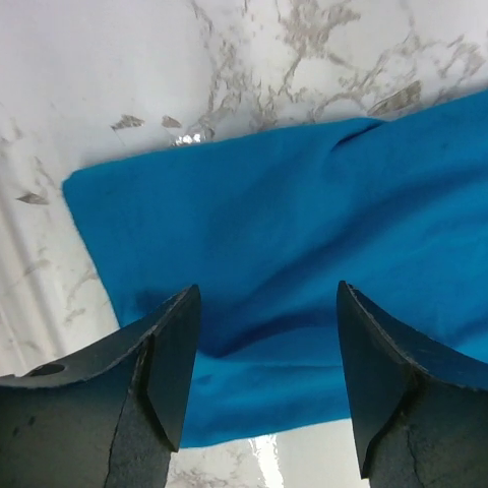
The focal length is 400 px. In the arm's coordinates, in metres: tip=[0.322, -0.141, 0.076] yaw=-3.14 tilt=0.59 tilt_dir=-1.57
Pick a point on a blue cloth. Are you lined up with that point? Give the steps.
Blue cloth: at (449, 208)
Where the gripper would land: (267, 250)
Offset right in the image ≈ 0.089 m
Offset up in the image ≈ 0.022 m
Image right, in the arm's axes = (cos(yaw), sin(yaw)) = (cos(-3.14), sin(-3.14)) = (-1.000, -0.002)
Image up, in the arm's axes = (-sin(yaw), cos(yaw)) = (0.002, -1.000)
Move = offset right × image right + offset up × image up = 0.089 × (-1.000, -0.002) + 0.022 × (0.002, -1.000) = (-0.089, -0.022) m
New position = tip + move = (0.322, -0.141) + (-0.089, -0.022) = (0.233, -0.163) m
Distance to move = √((-0.089)² + (-0.022)²) = 0.092 m
Lined up (within 0.02 m)? 0.092 ≥ 0.02, so no
